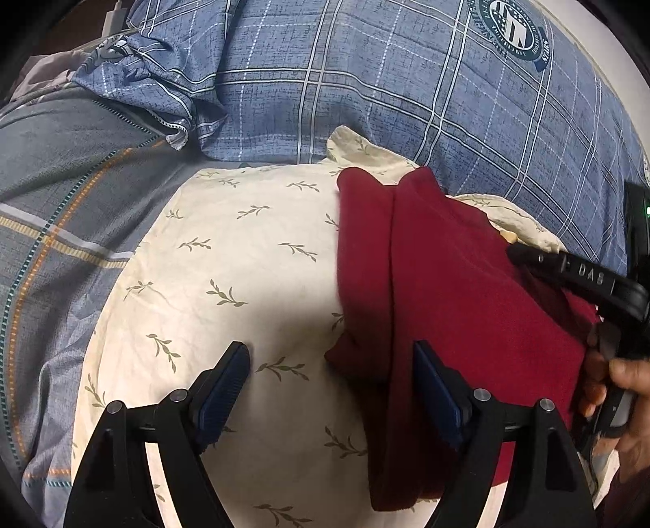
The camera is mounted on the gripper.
i need the depth for the large blue plaid pillow @ (406, 81)
(in m) Format: JSON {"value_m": 0.211}
i need the depth for the cream leaf-print pillow @ (244, 276)
(in m) Format: JSON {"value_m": 0.144}
i need the depth for pixel (294, 230)
(in m) Format: JSON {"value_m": 0.177}
i need the depth for pixel (285, 399)
(in m) Format: JSON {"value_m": 0.110}
i need the depth for pixel (327, 451)
(in m) Format: JSON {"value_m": 0.098}
i need the depth for pixel (526, 229)
(in m) Format: JSON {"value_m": 0.282}
